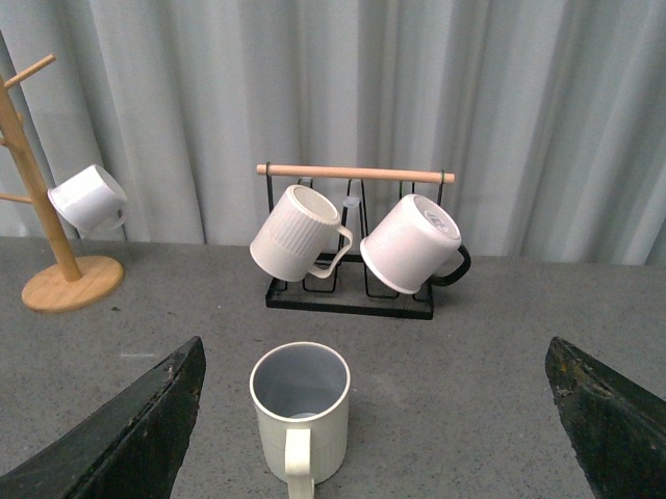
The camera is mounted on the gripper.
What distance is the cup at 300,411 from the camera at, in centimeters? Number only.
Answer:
41.4
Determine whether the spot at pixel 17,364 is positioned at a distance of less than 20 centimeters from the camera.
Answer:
No
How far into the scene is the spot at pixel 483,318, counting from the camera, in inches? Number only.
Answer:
21.6
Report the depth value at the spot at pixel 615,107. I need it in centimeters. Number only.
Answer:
55.8
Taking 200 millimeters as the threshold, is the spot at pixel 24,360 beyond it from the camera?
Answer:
Yes
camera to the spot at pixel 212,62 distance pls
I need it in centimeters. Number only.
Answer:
56.5
